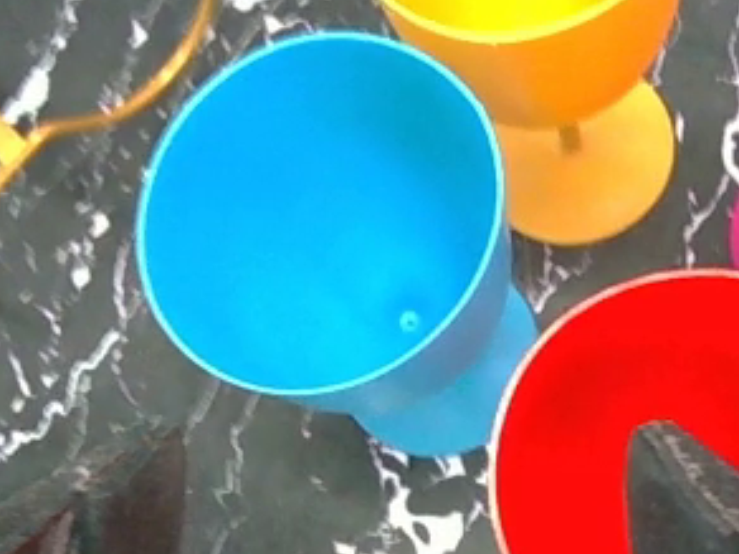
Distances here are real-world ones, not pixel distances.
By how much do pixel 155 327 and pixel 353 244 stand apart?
5.04 inches

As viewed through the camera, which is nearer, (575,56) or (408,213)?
(575,56)

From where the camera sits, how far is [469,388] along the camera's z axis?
1.272 feet

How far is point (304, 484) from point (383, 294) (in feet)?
0.298

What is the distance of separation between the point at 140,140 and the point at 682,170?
0.214m

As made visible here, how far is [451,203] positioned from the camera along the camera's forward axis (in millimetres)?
305

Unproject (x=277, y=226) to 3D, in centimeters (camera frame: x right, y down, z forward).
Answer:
(-2.5, -1.4, 30.4)

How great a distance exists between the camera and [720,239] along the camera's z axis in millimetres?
385

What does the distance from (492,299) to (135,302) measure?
216 mm

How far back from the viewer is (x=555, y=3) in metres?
0.331

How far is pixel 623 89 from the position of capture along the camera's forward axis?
288 millimetres

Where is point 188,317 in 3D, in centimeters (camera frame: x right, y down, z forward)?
(-4.1, 0.9, 25.6)

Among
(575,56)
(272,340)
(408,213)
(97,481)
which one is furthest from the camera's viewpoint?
(408,213)

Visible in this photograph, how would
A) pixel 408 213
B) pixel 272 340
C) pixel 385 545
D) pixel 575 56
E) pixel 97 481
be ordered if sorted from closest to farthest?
pixel 97 481 → pixel 575 56 → pixel 272 340 → pixel 408 213 → pixel 385 545

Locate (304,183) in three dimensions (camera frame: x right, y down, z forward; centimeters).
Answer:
(-1.7, -2.5, 30.2)

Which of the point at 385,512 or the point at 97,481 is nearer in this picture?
the point at 97,481

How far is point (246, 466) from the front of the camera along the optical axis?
40.4cm

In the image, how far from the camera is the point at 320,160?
29.7 centimetres

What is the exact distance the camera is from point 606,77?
0.273 meters

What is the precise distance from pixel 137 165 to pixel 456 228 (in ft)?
0.596

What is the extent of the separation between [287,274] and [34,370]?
0.166 metres

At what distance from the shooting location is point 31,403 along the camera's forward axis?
432mm

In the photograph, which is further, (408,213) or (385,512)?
(385,512)
